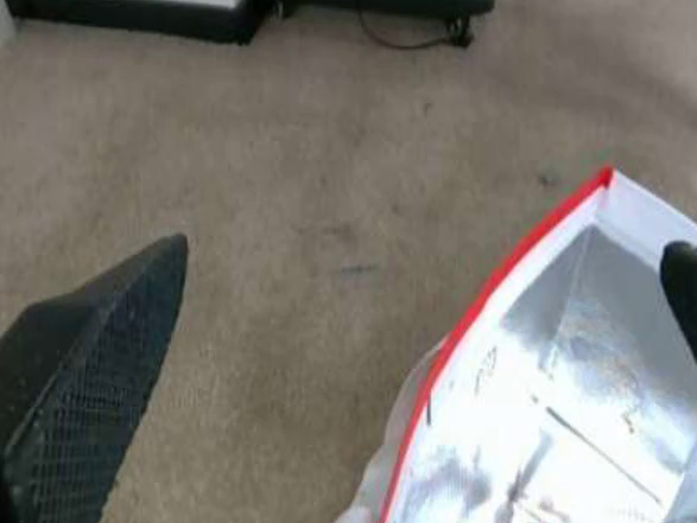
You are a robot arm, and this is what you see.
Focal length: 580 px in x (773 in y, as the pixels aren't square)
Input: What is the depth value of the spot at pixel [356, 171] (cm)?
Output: 75.2 cm or so.
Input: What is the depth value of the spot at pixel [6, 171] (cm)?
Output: 77.9 cm or so.
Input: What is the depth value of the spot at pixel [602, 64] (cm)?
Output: 89.0 cm or so.
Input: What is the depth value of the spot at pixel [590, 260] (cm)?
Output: 30.5 cm or so.
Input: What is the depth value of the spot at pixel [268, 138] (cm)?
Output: 79.7 cm or so.
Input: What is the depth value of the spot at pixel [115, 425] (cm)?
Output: 8.9 cm or so.
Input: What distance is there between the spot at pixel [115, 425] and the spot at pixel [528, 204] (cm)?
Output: I get 67.5 cm.
